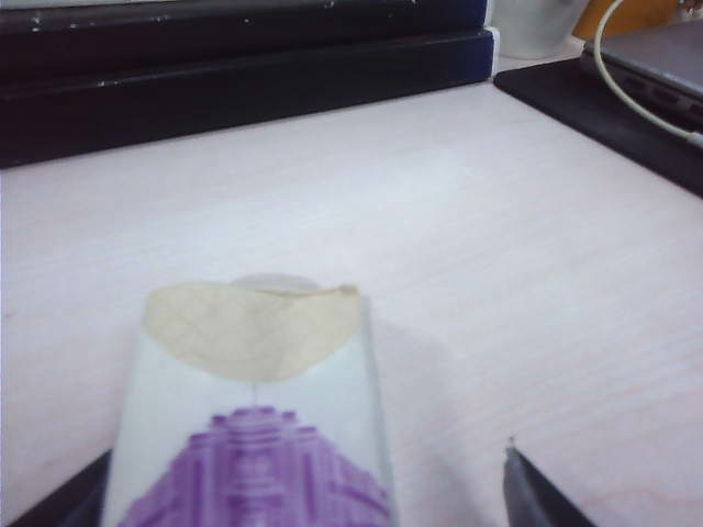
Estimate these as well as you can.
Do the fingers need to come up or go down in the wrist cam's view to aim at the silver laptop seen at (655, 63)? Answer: Up
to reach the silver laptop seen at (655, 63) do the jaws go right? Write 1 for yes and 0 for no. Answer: 1
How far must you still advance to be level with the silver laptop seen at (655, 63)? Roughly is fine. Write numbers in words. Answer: Twenty-three centimetres
